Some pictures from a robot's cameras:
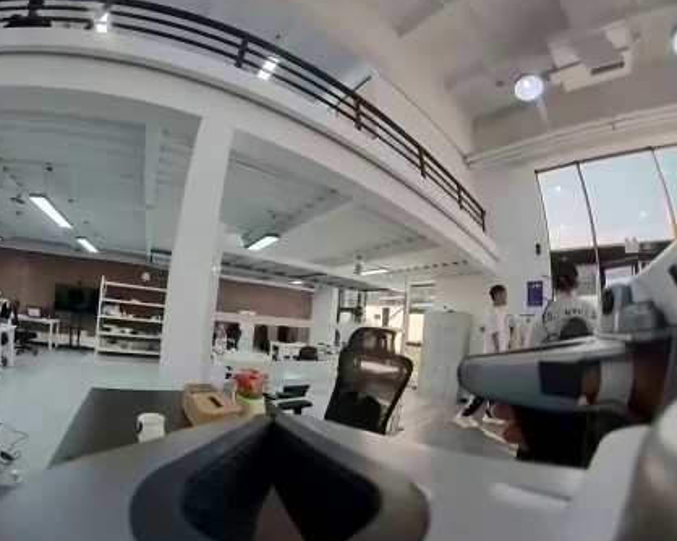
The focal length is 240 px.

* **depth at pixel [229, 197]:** 8.8 feet
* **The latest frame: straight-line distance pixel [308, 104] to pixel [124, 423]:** 7.0 feet
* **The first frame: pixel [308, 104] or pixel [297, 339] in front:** pixel [308, 104]
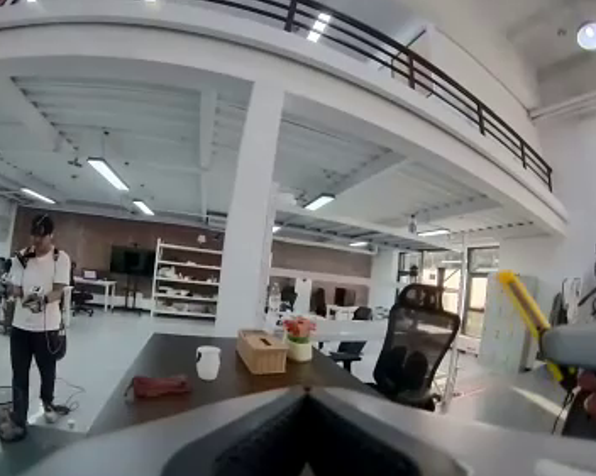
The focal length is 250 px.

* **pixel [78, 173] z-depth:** 11.9 feet
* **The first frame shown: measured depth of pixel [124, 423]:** 1.5 feet
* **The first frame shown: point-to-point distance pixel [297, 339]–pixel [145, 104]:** 18.3 feet
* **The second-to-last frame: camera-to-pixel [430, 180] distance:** 11.5 feet
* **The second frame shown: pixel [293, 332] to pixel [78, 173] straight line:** 15.9 feet
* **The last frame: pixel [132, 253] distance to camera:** 16.1 feet
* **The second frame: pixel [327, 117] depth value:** 6.0 feet
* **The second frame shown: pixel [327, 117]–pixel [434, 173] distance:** 6.0 feet
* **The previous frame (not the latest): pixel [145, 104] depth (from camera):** 3.2 feet
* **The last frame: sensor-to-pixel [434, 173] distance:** 9.6 feet
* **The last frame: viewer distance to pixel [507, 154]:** 7.9 feet
